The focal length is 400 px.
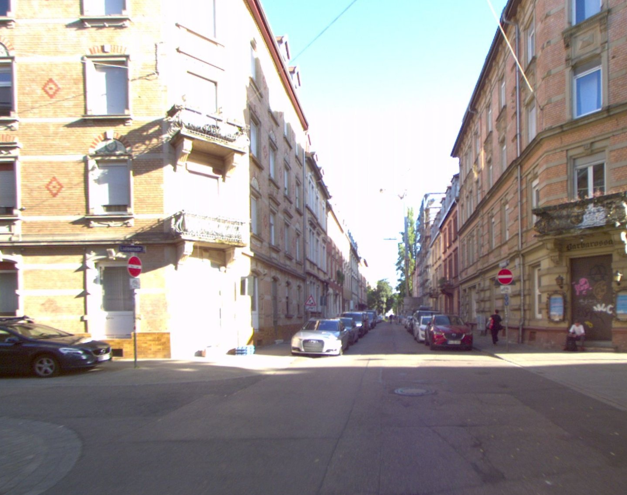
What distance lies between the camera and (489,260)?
74.8 feet

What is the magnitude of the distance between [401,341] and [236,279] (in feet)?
32.6

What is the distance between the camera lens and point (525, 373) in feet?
28.5

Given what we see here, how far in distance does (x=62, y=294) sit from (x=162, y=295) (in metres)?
3.44

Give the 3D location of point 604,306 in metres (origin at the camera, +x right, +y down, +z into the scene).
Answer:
(10.47, 1.99, 12.53)

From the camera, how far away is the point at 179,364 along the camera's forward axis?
44.6 feet

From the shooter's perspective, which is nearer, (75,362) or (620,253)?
(75,362)

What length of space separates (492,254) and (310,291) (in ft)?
41.9

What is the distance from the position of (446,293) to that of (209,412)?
38672mm

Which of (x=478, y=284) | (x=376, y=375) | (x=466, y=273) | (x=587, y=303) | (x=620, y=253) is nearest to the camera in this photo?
(x=376, y=375)

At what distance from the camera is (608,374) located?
25.5ft

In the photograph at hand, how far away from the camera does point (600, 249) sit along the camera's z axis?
1264 cm

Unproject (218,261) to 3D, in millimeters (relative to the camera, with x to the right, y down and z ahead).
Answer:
(-3261, 602, 15577)

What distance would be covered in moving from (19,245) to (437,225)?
4050cm

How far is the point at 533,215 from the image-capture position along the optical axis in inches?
646

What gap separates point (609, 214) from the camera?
12.6 meters

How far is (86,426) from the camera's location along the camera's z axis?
21.4 ft

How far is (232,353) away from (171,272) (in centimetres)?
356

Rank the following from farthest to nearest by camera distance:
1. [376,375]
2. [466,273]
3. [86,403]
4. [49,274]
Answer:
[466,273]
[49,274]
[376,375]
[86,403]

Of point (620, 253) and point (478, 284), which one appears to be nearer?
point (620, 253)

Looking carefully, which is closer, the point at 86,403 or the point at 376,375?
the point at 86,403

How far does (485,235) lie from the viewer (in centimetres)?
2392

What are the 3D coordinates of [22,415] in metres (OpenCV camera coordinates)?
(-4.82, 2.91, 7.38)
